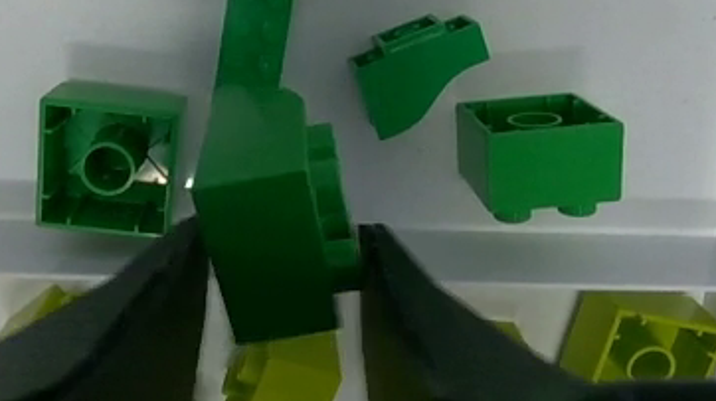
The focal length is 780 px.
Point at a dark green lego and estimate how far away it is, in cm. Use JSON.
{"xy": [105, 137], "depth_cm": 18.3}
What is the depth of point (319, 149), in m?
0.148
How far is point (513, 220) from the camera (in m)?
0.184
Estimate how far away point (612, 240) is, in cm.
21.7
